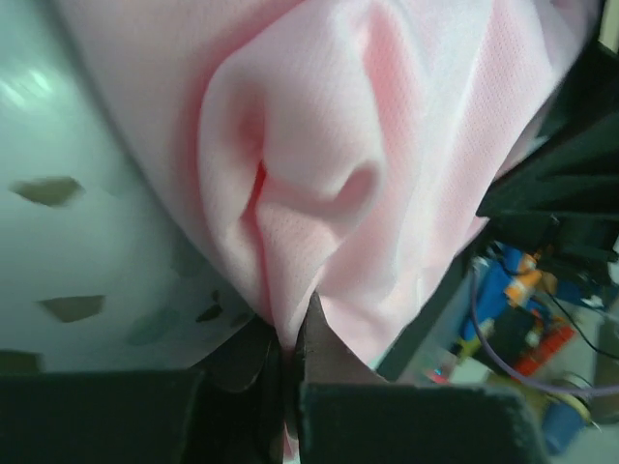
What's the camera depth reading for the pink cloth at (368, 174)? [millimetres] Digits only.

90

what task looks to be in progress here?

The gripper seems to be picking up or handling a piece of cloth.

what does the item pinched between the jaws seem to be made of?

soft fabric

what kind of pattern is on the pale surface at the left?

It has scattered, irregular darker flecks, like terrazzo.

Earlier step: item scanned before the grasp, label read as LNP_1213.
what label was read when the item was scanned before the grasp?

The label was read as LNP_1213.

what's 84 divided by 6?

14

